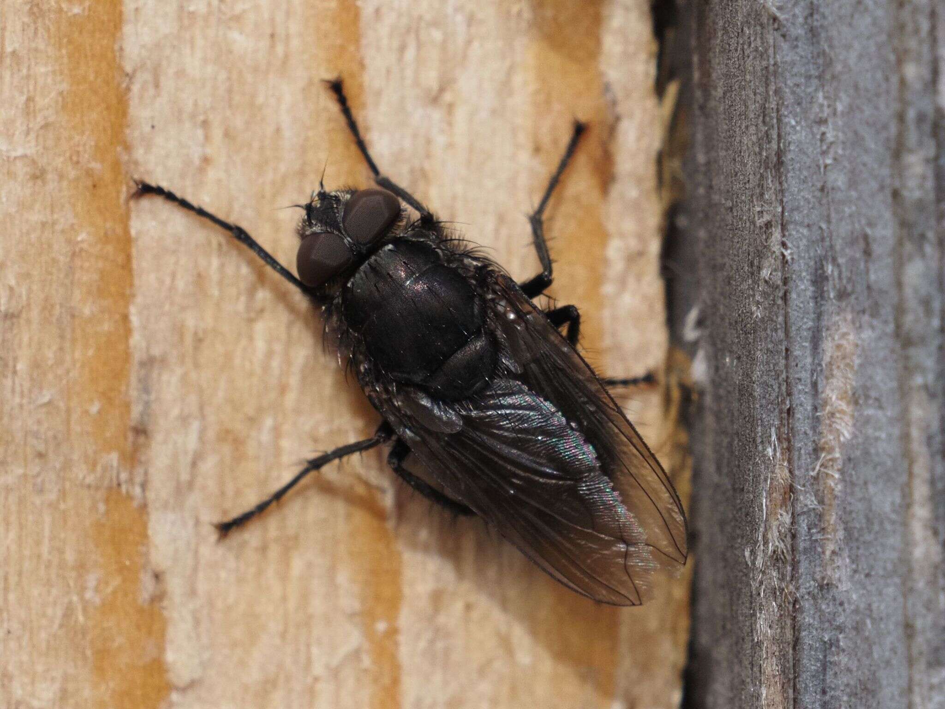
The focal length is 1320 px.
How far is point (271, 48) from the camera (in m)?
0.02
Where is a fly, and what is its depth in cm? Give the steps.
Pixel: (477, 386)
Edges: (141, 182), (651, 575)
Span in pixels = √((651 - 141)² + (575 - 182)²) = 644 px
Physical span ≈ 1.1 cm
Distance from the camera = focal length · physical span / span in pixels = 1320 · 1.1 / 644 = 2.3 cm
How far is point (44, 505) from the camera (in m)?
0.02
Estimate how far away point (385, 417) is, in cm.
2.3
